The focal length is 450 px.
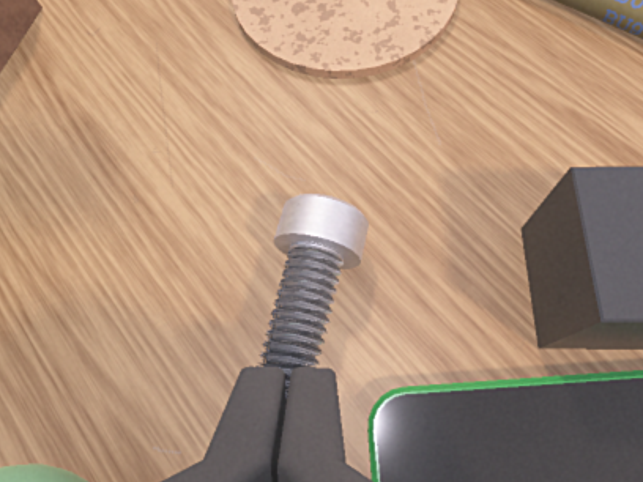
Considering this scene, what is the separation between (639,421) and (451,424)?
45mm

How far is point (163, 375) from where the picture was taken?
0.129 meters

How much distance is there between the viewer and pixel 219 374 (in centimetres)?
12.8

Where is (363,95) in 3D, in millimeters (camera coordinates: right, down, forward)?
(15, -51, 160)

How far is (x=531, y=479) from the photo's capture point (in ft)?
0.341

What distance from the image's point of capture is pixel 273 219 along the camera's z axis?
145 mm

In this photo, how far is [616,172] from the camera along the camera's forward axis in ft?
0.332

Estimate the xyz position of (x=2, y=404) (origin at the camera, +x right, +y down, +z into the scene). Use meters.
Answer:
(-0.089, 0.046, 0.130)

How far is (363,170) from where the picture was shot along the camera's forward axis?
0.149 meters

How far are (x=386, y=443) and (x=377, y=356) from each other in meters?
0.024

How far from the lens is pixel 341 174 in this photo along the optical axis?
0.488 ft

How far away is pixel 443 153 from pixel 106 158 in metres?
0.114

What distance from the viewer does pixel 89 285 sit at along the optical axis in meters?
0.141

